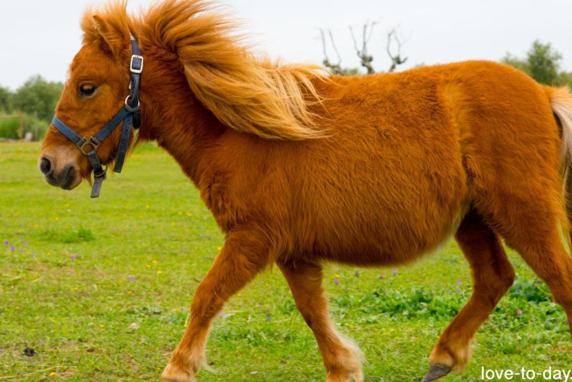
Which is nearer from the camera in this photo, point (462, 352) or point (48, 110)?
point (462, 352)

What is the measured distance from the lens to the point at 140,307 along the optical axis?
259 inches

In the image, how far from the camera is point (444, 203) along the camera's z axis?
4.14 m

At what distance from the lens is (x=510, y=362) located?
16.2 feet

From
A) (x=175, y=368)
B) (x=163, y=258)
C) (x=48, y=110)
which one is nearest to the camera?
(x=175, y=368)

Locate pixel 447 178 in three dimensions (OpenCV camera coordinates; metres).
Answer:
(0.96, -0.07, 4.08)

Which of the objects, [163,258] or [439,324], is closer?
[439,324]

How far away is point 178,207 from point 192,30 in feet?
30.8

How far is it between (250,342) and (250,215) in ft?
6.09

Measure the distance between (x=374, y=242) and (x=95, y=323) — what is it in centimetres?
303

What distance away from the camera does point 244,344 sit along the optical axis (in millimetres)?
5520

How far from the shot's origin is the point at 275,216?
4063mm

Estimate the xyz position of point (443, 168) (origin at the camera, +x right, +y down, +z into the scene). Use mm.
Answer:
(927, -135, 4075)

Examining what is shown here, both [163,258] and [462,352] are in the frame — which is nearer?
[462,352]

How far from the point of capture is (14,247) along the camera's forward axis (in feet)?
29.6

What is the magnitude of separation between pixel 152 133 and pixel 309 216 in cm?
118

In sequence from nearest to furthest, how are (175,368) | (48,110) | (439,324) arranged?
1. (175,368)
2. (439,324)
3. (48,110)

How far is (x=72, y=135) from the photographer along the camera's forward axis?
13.7 ft

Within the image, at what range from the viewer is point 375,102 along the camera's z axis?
4.24m

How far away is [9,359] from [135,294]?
2.17 meters

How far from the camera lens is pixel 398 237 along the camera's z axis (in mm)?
4155

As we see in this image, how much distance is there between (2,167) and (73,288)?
51.1ft

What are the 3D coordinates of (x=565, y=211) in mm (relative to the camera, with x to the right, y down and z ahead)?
(1714, 125, 4230)
